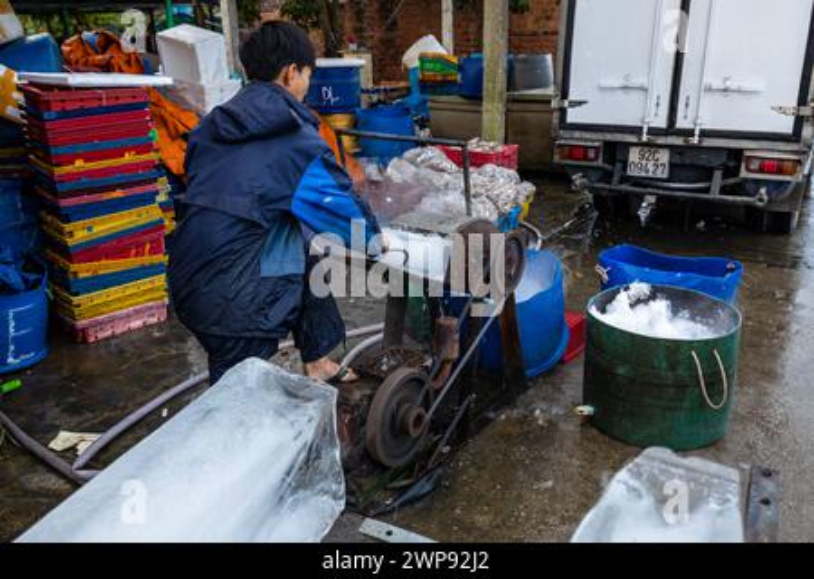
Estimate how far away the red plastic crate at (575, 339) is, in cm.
458.6
